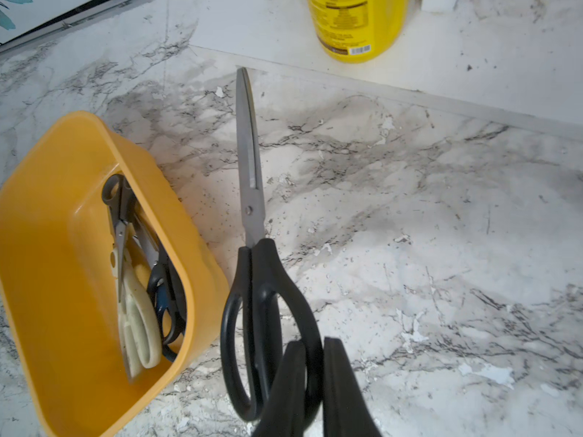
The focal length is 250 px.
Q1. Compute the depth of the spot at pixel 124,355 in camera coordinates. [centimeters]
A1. Approximately 26cm.

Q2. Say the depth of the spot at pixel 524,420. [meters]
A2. Roughly 0.15m.

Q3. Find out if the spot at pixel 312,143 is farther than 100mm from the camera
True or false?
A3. True

